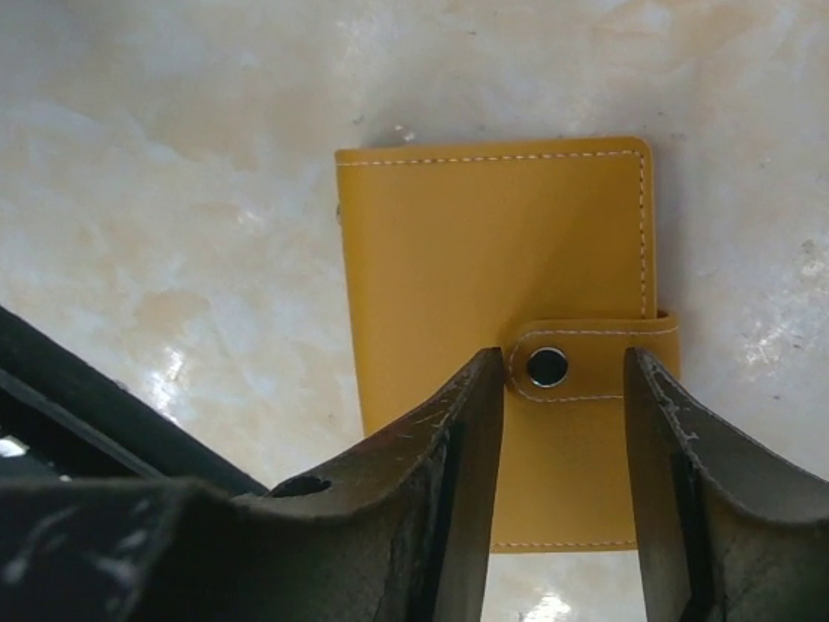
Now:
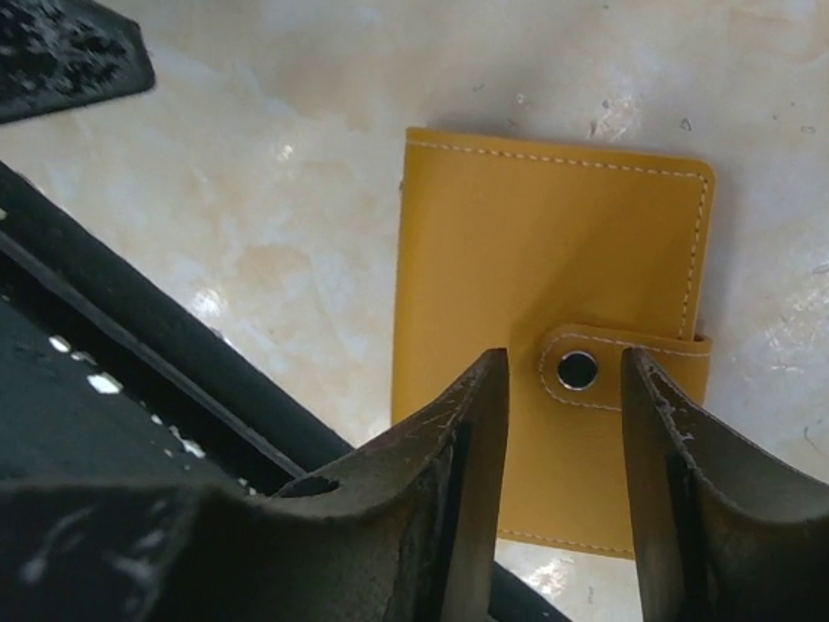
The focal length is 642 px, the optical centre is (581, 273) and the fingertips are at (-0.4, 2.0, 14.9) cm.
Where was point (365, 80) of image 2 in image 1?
[247, 119]
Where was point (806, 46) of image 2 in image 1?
[667, 57]
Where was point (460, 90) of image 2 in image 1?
[342, 124]
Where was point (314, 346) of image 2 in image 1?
[220, 390]
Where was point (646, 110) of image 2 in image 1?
[520, 129]
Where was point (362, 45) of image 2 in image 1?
[241, 83]
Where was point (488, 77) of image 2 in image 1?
[367, 109]
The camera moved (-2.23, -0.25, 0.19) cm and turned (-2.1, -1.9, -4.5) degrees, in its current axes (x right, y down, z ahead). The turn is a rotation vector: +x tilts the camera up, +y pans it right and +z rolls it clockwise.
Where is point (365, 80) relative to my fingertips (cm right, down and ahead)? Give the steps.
Same point in image 1: (247, 119)
Lens distortion: small
With the camera's turn undone = (247, 119) rotated by (2.1, 1.9, 4.5) degrees = (284, 72)
Disparity in x = 284 - 365 = -81 px
Pixels from centre = 284 - 581 = -297 px
Depth = (focal length × move right - pixels from centre × move ahead) / disparity = (642 × (-2.23) - (-297) × 0.19) / (-81) = (-1431.66 - (-56.43)) / (-81) = -1375.23 / (-81) = 17.0 cm
Right of the camera = (x - centre x) × depth / focal length = (365 - 581) × 17.0 / 642 = -5.7 cm
Down from the camera = (y - centre y) × depth / focal length = (80 - 273) × 17.0 / 642 = -5.1 cm
Offset = (right, down, depth) - fingertips = (-5.7, -5.1, 17.0) - (-0.4, 2.0, 14.9) = (-5.3, -7.1, 2.1) cm
Between the fingers? no
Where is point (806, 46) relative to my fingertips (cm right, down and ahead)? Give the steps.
Same point in image 1: (667, 57)
Lens distortion: small
With the camera's turn undone = (667, 57) rotated by (2.1, 1.9, 4.5) degrees = (708, 38)
Disparity in x = 708 - 806 = -98 px
Pixels from centre = 708 - 581 = 127 px
Depth = (focal length × move right - pixels from centre × move ahead) / disparity = (642 × (-2.23) - 127 × 0.19) / (-98) = (-1431.66 - 24.13) / (-98) = -1455.79 / (-98) = 14.9 cm
Right of the camera = (x - centre x) × depth / focal length = (806 - 581) × 14.9 / 642 = 5.2 cm
Down from the camera = (y - centre y) × depth / focal length = (46 - 273) × 14.9 / 642 = -5.3 cm
Offset = (right, down, depth) - fingertips = (5.2, -5.3, 14.9) - (-0.4, 2.0, 14.9) = (5.6, -7.3, 0.0) cm
Between the fingers? no
